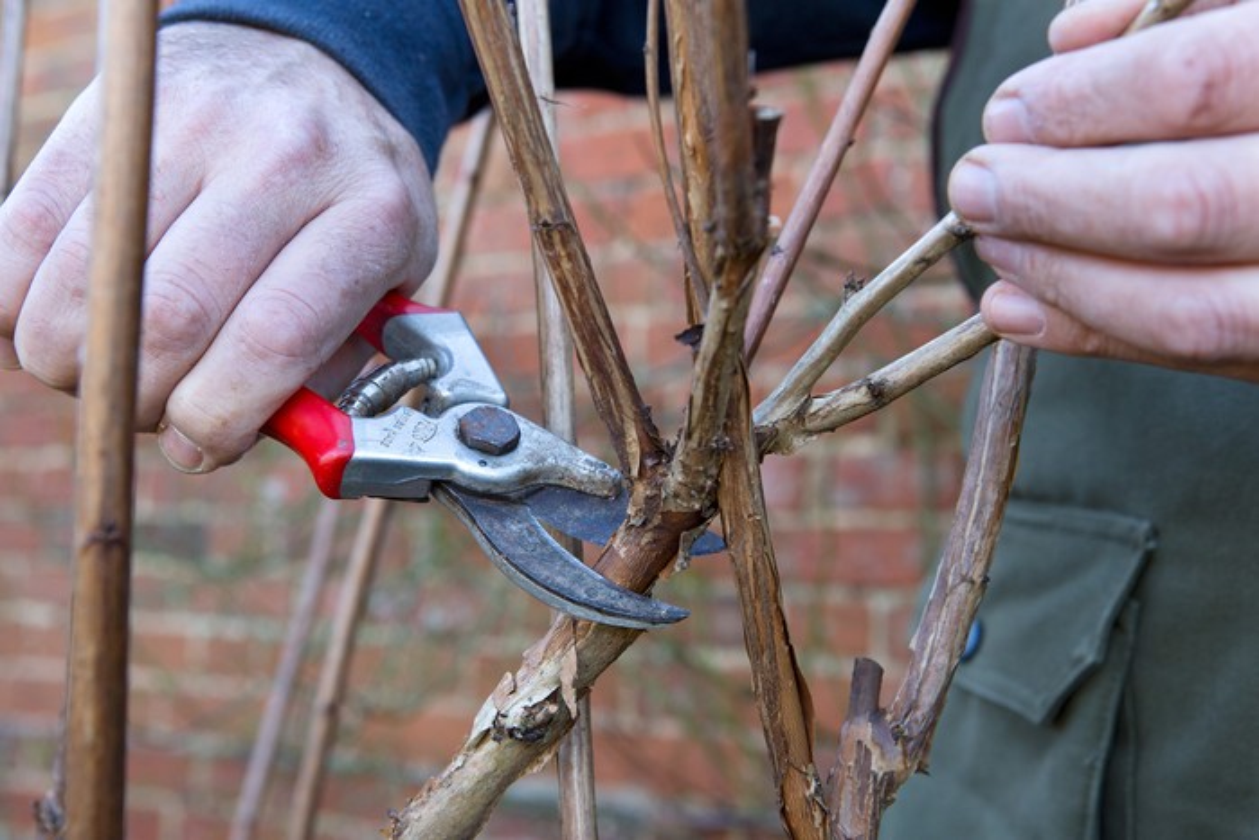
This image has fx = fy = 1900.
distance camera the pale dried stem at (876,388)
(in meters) 0.405 m, roughly.
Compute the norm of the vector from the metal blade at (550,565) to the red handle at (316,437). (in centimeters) That's roughly 6.8 cm.
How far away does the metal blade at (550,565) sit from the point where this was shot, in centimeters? Around 42.2 cm.
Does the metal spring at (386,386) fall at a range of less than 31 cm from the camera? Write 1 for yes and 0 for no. 0
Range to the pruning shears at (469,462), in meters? Looks like 0.453 m.
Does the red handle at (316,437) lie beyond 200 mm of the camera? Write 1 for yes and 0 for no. 1
